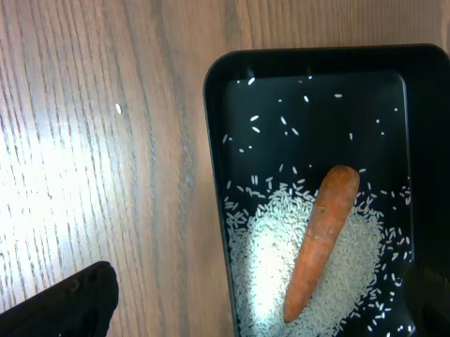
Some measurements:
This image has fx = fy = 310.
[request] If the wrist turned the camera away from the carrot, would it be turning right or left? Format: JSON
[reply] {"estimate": "left"}
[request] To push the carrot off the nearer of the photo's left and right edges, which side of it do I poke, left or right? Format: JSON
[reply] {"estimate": "left"}
